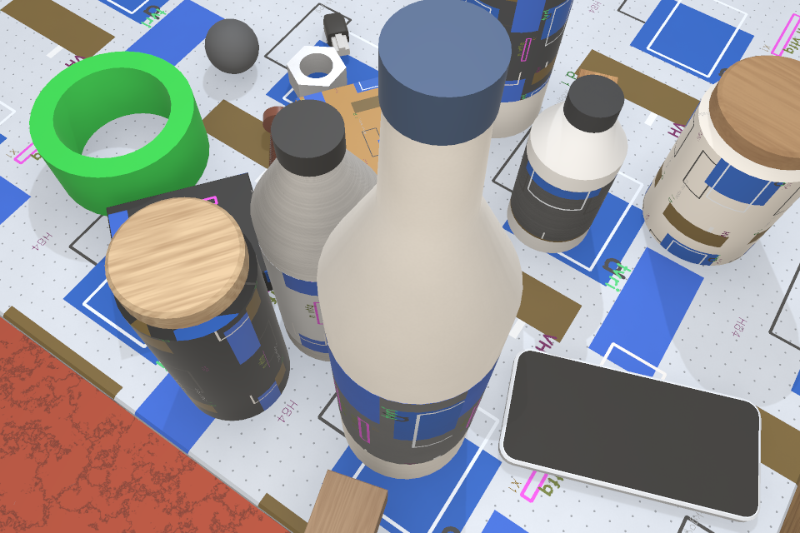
Q1. How far back from the lens is the plug @ column 337, row 32?
A1. approximately 55.0 cm

Q2. What is the depth value of the spot at column 373, row 70?
A2. approximately 55.1 cm

Q3. Find the depth of the nut @ column 313, row 64.
A3. approximately 54.1 cm

Q4. Which is farther out, the spot at column 596, row 87 or the ball @ column 232, row 46?
A4. the ball @ column 232, row 46

